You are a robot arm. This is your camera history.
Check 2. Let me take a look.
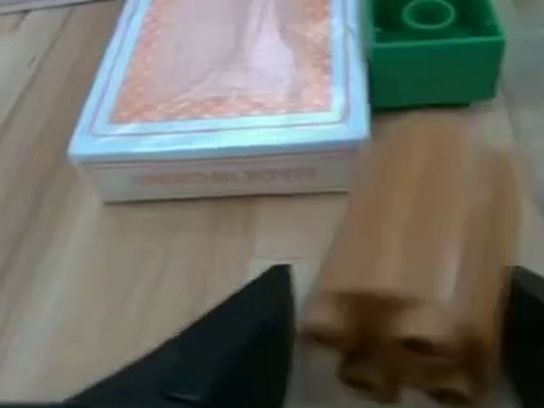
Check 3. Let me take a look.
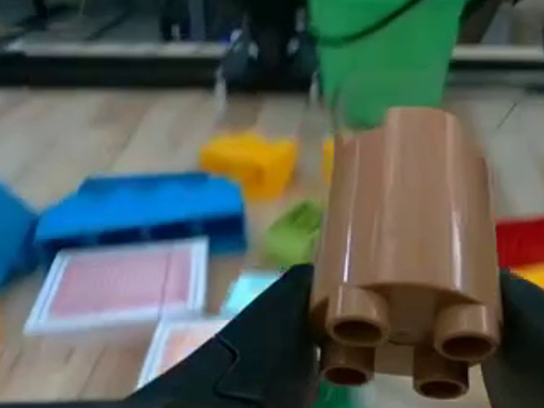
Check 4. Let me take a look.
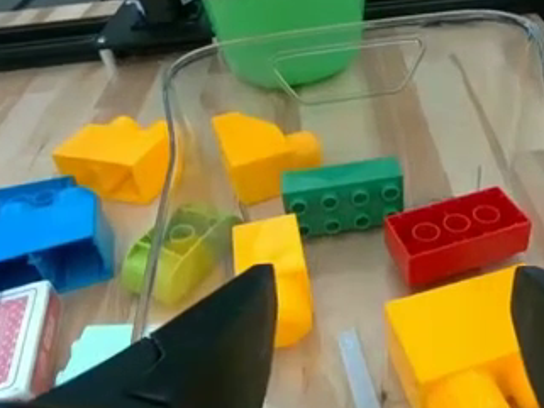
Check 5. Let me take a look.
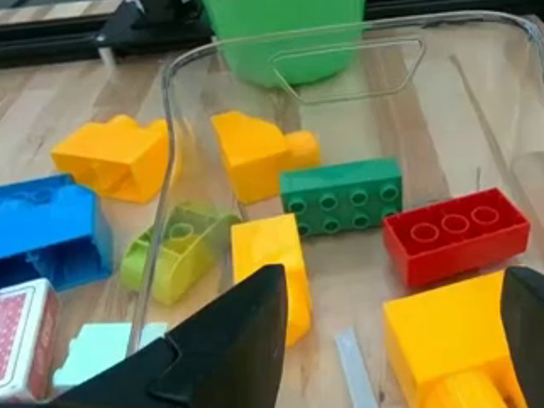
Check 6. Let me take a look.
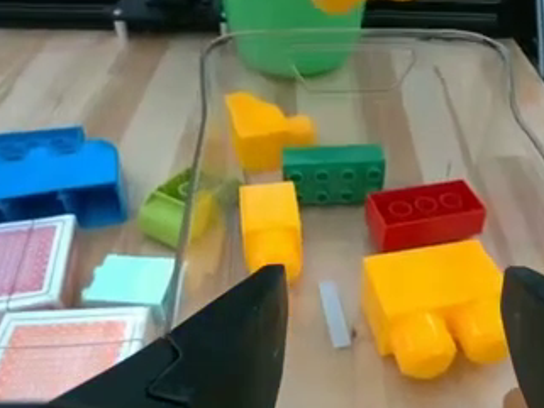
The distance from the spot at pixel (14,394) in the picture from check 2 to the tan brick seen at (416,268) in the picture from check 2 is 8.2 centimeters.
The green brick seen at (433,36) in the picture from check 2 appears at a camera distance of 13.0 centimeters.
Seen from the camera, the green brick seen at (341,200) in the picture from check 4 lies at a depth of 28.5 centimeters.
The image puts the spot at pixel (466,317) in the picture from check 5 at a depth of 20.4 centimeters.
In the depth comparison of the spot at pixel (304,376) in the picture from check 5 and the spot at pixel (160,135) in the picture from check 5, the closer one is the spot at pixel (304,376) in the picture from check 5.
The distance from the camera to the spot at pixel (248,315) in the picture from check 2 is 8.1 centimeters.
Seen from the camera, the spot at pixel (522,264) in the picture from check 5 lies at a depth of 26.5 centimeters.
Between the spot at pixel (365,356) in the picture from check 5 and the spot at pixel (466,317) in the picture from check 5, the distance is 5.5 centimeters.
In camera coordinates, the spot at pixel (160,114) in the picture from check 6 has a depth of 45.8 centimeters.
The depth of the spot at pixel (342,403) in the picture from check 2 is 10.1 centimeters.
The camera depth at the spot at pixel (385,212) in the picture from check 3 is 8.5 centimeters.
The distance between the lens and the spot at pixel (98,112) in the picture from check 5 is 46.8 centimeters.
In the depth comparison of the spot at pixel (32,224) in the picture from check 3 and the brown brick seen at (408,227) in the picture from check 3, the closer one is the brown brick seen at (408,227) in the picture from check 3.
